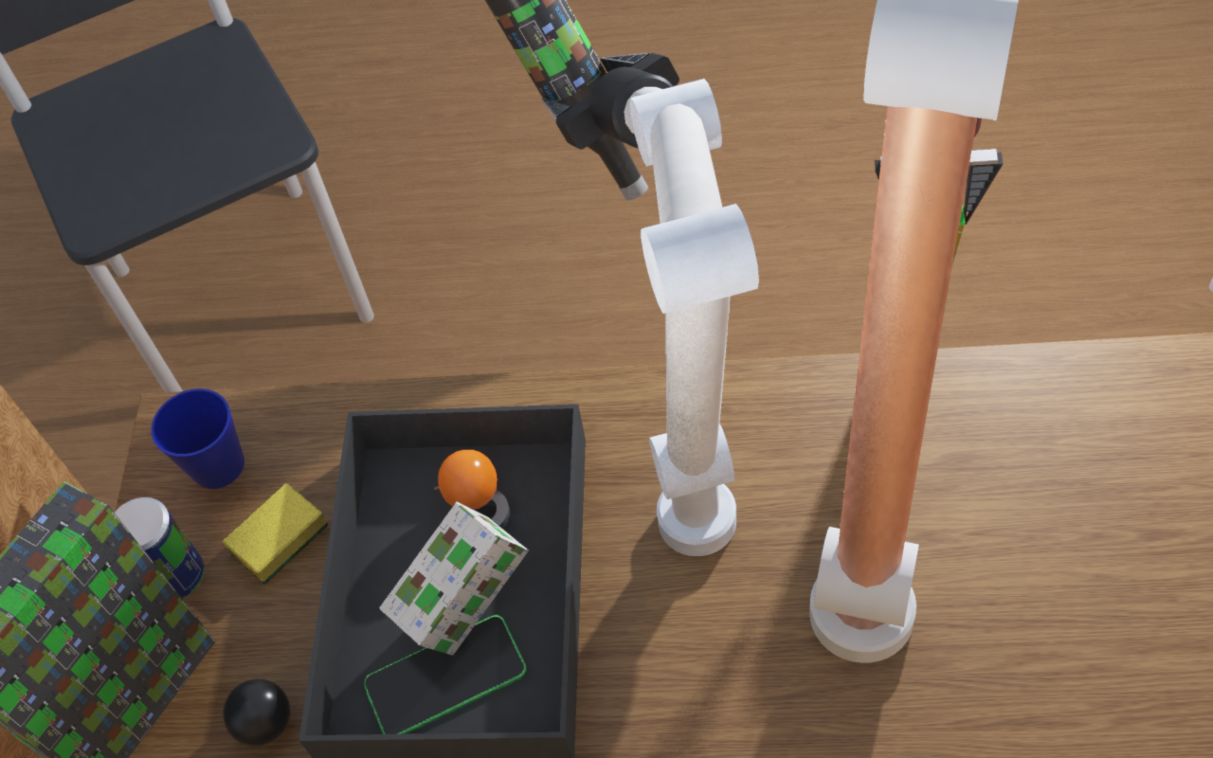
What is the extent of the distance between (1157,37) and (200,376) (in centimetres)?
205.5

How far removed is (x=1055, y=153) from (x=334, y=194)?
1.45m

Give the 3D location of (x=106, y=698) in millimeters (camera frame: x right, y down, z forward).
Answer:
(-489, 313, 1384)

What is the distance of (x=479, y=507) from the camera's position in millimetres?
1535

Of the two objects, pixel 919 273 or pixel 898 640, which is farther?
pixel 898 640

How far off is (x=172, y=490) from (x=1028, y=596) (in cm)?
96.0

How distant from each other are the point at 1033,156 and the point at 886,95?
1974mm

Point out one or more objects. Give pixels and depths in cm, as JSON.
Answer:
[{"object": "box", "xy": [453, 580], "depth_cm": 142.2}, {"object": "ball", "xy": [256, 712], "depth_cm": 140.5}]

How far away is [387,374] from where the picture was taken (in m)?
2.64

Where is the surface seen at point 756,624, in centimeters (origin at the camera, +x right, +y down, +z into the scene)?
(15.7, 25.6, 147.4)

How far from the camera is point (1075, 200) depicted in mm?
2715

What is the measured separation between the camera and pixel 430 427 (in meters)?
1.60

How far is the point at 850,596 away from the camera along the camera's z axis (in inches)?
53.57

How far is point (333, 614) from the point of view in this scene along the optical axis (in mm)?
1481

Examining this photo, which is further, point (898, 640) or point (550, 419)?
point (550, 419)

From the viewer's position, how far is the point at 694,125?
1.24m

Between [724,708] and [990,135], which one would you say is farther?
[990,135]

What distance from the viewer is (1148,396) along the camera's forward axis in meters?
1.58
